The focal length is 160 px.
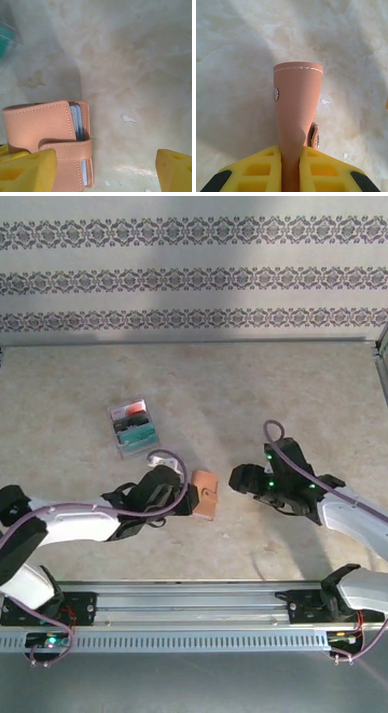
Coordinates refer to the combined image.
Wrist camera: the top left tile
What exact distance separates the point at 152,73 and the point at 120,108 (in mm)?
47

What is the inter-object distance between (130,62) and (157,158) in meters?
0.09

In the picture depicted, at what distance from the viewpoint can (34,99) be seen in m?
0.25

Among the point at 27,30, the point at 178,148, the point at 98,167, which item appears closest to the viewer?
the point at 178,148

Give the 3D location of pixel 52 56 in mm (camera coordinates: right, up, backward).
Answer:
(-60, 55, -222)

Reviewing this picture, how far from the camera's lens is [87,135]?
0.541 ft

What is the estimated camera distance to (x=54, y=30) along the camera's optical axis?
218mm

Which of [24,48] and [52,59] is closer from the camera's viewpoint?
[52,59]

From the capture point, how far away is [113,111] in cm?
16.5

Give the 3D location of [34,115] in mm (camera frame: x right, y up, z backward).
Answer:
(-56, -18, -148)

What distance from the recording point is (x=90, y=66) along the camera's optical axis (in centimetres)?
18.2

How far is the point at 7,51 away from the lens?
0.944 ft

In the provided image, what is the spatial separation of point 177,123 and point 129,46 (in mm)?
83

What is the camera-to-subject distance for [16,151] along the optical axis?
15.9 cm

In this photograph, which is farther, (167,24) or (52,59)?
(52,59)

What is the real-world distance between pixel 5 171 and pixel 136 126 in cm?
11.2

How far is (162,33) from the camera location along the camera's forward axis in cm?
13.3
